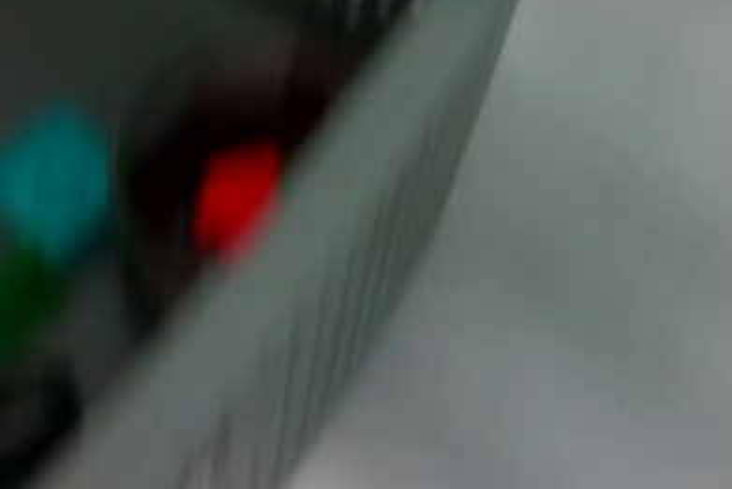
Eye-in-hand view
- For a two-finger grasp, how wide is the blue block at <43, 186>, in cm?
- 3.9 cm
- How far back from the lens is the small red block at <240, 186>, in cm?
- 33.4 cm
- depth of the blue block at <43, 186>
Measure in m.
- 0.331 m
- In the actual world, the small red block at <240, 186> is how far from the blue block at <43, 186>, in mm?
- 56 mm
